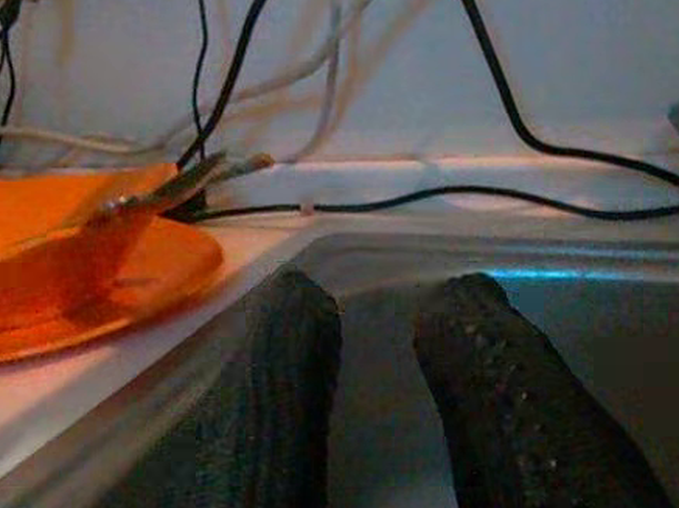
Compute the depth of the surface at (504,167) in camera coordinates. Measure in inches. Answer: 16.2
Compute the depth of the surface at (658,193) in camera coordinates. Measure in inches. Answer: 14.6
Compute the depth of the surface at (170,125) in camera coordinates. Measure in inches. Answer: 20.0
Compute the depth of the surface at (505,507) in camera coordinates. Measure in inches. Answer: 2.4
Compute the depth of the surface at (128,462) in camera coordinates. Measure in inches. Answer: 9.1
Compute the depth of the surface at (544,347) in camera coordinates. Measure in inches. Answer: 3.1
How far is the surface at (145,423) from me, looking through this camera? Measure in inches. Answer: 9.8
